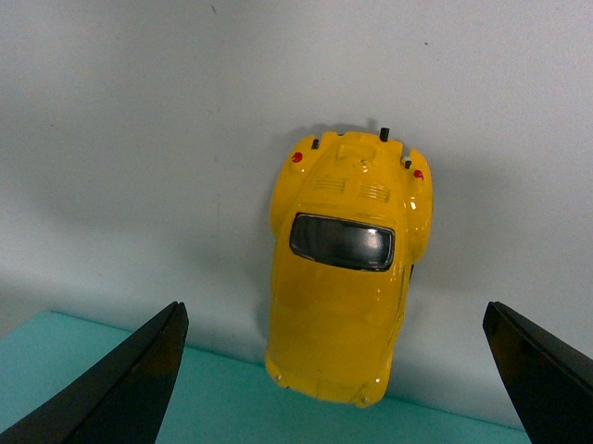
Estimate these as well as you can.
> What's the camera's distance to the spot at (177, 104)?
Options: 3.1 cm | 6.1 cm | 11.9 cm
11.9 cm
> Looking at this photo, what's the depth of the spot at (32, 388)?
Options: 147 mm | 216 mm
147 mm
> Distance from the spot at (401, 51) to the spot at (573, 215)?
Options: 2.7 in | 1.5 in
2.7 in
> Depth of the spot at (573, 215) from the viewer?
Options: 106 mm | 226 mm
106 mm
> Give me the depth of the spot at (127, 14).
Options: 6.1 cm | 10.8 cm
10.8 cm
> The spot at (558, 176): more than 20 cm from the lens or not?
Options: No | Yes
No
